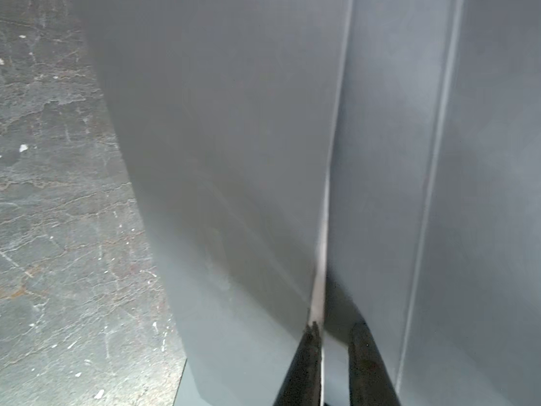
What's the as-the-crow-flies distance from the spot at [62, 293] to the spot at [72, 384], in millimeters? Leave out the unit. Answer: 77
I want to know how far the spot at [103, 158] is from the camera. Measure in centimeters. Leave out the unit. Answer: 35.4
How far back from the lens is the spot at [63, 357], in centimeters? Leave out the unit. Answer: 34.6
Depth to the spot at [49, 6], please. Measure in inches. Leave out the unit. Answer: 12.9
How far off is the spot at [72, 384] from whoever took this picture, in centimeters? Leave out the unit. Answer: 35.0
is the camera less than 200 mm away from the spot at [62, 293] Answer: No
